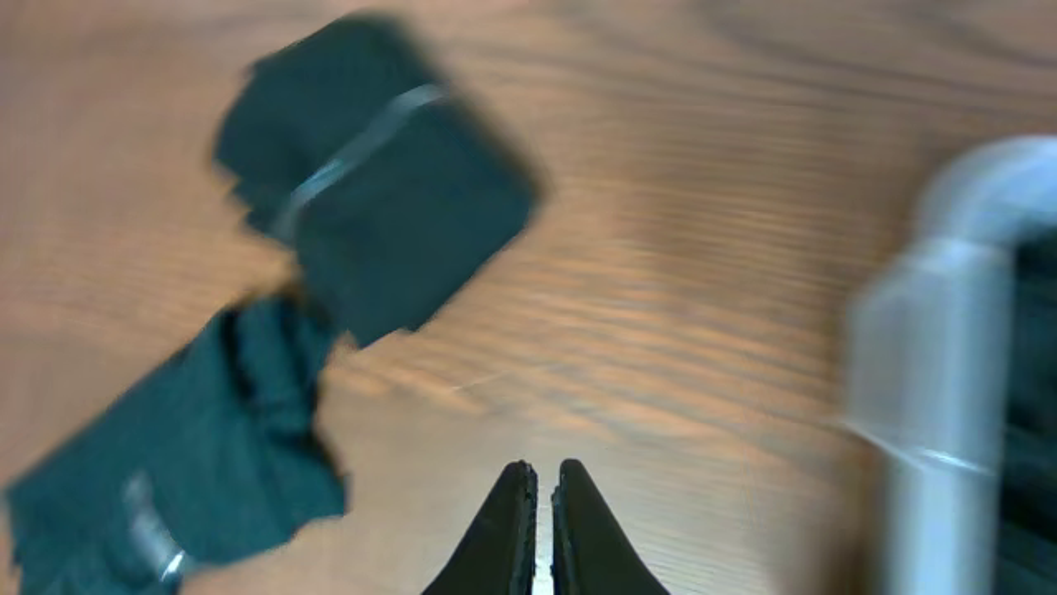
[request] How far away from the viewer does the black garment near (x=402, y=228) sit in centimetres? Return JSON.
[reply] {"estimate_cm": 28.6}
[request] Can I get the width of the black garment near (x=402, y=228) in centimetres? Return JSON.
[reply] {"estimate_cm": 12.1}
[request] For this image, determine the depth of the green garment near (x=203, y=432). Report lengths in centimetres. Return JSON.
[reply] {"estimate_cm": 29.4}
